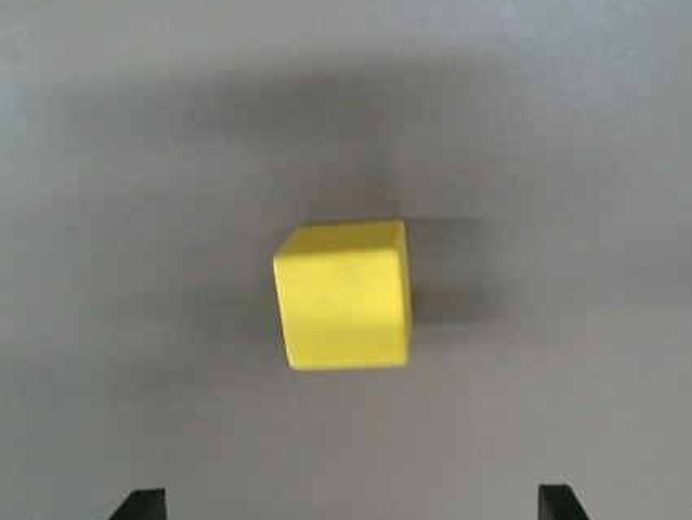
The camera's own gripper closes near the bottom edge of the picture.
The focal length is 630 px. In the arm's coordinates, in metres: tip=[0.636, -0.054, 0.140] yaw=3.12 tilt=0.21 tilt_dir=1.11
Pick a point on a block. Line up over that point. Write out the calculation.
Block: at (346, 295)
Where the gripper would land: (385, 346)
Error right in the image ~ -0.015 m
Error up in the image ~ 0.022 m
Image right, in the arm's axes = (cos(yaw), sin(yaw)) = (cos(3.12), sin(3.12)) = (-1.000, 0.022)
Image up, in the arm's axes = (-sin(yaw), cos(yaw)) = (-0.022, -1.000)
Move = error right * image right + error up * image up = -0.015 * (-1.000, 0.022) + 0.022 * (-0.022, -1.000) = (0.015, -0.022) m
New position = tip + move = (0.636, -0.054) + (0.015, -0.022) = (0.651, -0.076) m
Length of the move = sqrt(0.015**2 + (-0.022)**2) = 0.027 m
Already lined up (within 0.02 m)? 0.027 >= 0.02, so no
